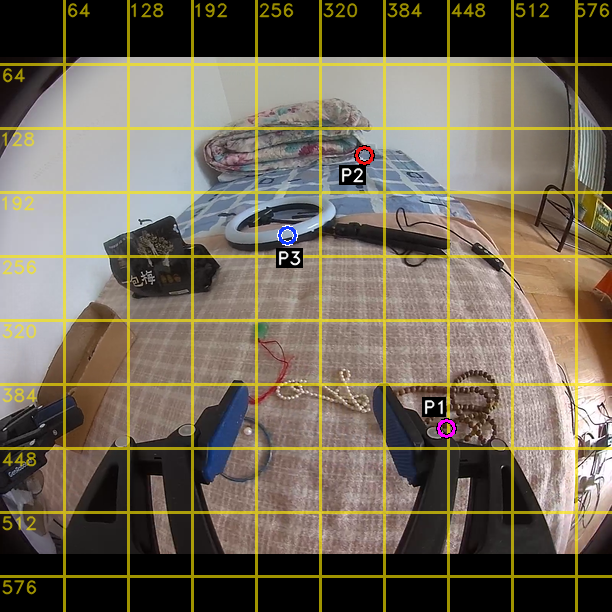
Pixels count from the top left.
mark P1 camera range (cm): 18.4
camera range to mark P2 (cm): 98.2
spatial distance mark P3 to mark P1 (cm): 38.7
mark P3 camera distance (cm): 41.0
